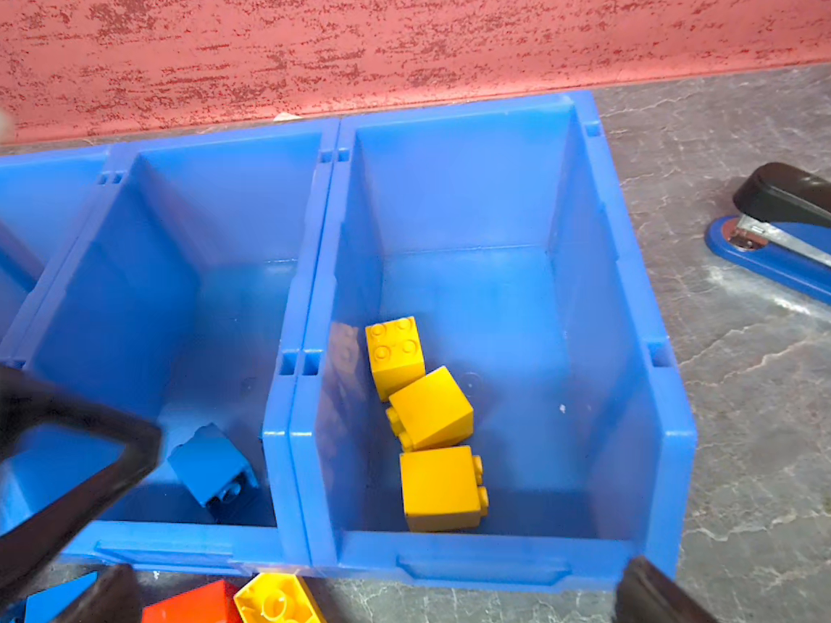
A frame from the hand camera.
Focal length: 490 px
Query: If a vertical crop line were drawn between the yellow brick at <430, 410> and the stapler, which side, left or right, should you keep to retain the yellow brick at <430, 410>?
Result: Left.
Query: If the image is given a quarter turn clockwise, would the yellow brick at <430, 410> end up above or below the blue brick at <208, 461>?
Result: Below.
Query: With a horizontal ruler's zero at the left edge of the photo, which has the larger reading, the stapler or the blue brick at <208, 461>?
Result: The stapler.
